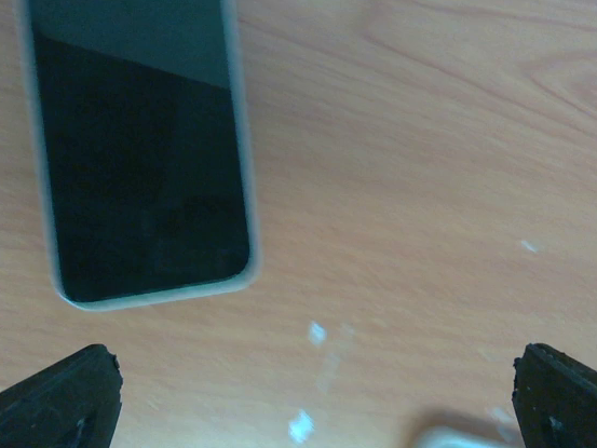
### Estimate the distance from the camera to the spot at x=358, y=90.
18.4 cm.

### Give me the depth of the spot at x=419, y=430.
18.6 cm.

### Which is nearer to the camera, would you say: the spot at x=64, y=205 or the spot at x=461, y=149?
The spot at x=64, y=205.

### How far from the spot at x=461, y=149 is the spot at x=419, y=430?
12.9 cm.

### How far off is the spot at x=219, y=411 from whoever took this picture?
16.6 cm.

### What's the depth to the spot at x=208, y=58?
16.1 cm.

